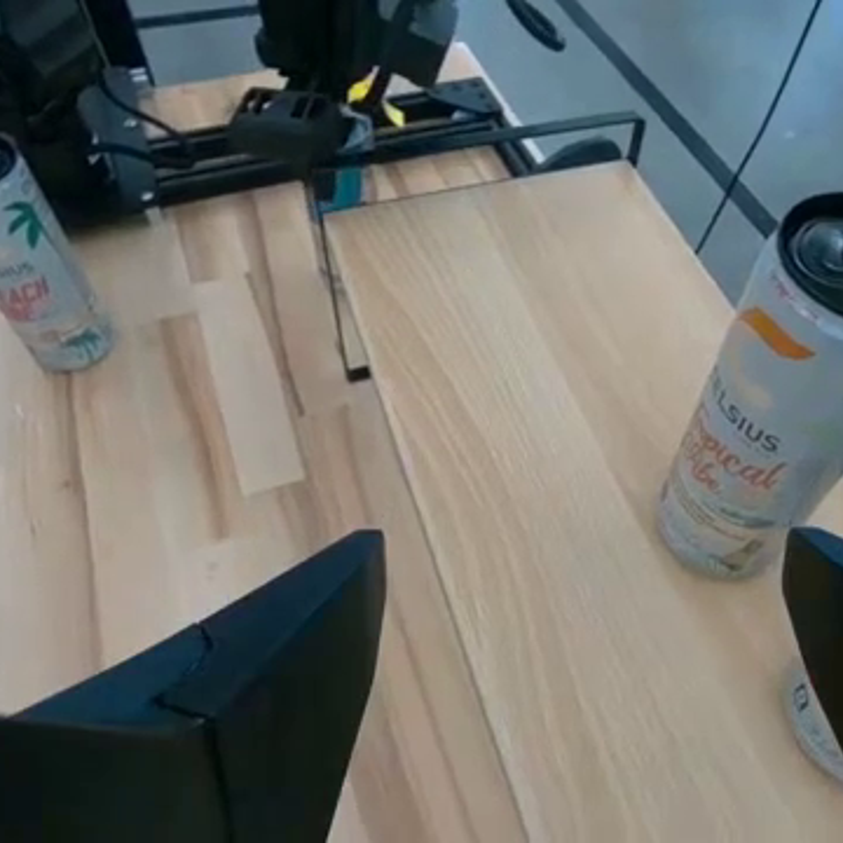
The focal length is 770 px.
side offset from the fingertips to the pale can	right by 6.9cm
left/right shift for the shelf board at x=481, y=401	left by 3.0cm
depth at the shelf board	36.7cm
